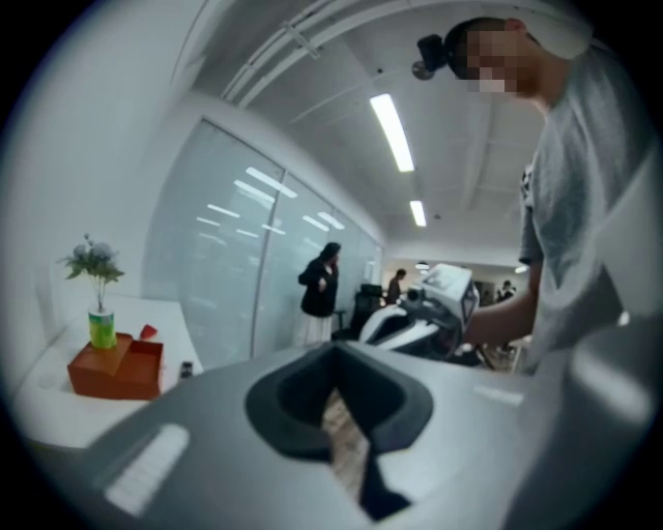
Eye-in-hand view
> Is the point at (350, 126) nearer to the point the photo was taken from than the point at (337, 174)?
Yep
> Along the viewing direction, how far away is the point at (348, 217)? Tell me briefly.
Its depth is about 2.94 m.
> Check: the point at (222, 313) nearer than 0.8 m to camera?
Nope
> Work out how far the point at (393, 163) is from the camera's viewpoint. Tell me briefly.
Its depth is about 2.60 m.
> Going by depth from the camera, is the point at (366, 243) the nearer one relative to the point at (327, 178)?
Nope
